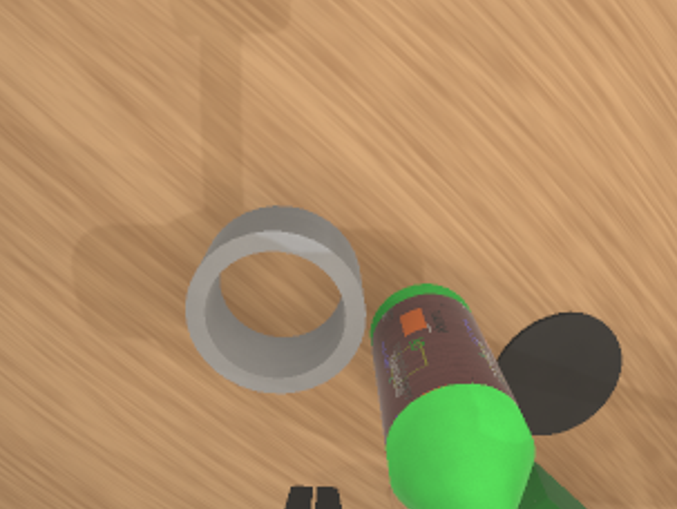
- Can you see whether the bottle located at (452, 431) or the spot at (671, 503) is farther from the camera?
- The spot at (671, 503).
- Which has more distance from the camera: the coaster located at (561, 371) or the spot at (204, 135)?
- The coaster located at (561, 371).
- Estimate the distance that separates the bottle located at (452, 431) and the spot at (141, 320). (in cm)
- 22cm.
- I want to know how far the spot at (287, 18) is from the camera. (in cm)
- 29cm.
